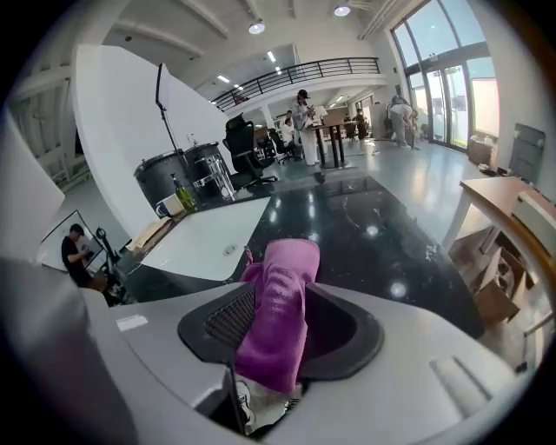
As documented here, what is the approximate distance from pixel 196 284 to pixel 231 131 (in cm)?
185.9

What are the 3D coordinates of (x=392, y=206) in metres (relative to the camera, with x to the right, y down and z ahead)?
(0.201, -0.023, 0.190)

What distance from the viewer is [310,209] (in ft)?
0.840

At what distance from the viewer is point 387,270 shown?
0.373 feet

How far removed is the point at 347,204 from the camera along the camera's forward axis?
234 mm

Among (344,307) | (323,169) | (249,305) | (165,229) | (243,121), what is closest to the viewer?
(344,307)

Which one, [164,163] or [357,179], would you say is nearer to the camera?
[357,179]

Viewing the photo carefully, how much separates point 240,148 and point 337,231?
1723 millimetres

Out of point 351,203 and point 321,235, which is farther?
point 351,203

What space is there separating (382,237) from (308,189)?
8.64 inches

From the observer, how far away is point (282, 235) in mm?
219

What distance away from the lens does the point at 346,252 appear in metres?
0.153

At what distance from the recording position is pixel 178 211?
22.70 inches

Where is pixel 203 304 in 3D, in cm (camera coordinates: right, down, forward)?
(-4.3, 4.9, 6.2)

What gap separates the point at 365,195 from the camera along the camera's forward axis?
0.239m

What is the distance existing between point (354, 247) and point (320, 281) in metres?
0.066

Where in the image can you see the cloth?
[282, 295]

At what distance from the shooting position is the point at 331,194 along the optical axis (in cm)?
28.3
